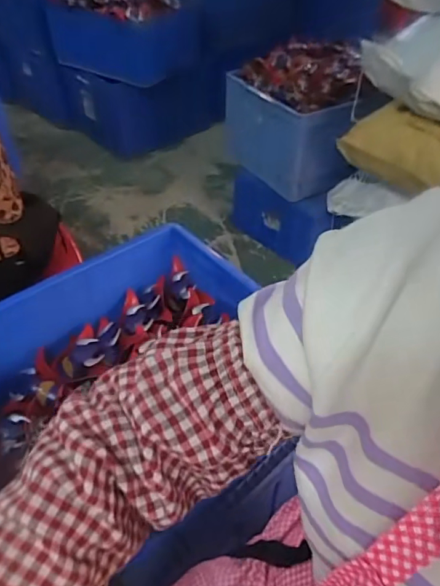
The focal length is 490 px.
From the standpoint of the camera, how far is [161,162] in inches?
85.97

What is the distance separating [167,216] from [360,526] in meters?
1.78

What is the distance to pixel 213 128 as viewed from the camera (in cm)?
259.7

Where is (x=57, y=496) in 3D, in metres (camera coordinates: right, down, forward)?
(-0.097, 0.122, 0.283)

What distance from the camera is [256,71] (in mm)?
1626

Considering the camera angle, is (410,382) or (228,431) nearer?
(410,382)

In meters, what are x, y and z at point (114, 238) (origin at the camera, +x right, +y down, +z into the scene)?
(-0.403, -0.203, 1.886)

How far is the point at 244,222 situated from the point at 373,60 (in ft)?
2.51

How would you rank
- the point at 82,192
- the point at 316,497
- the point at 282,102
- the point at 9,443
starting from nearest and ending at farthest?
the point at 316,497 < the point at 9,443 < the point at 282,102 < the point at 82,192

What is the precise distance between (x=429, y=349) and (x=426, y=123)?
47.92 inches

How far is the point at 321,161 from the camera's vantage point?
5.256 feet

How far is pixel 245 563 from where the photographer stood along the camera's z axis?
49.7 centimetres

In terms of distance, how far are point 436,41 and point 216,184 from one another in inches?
43.18

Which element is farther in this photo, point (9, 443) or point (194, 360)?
point (9, 443)

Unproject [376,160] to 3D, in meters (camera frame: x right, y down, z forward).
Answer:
(0.413, -0.346, 1.309)

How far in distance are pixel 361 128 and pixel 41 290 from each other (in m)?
0.97

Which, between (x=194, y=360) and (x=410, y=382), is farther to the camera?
(x=194, y=360)

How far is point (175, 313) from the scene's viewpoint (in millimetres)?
978

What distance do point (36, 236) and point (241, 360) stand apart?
0.80 meters

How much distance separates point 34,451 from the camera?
0.30 meters

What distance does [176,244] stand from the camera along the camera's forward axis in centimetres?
94.5

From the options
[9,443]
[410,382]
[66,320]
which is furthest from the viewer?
[66,320]

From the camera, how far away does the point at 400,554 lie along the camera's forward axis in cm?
22.8
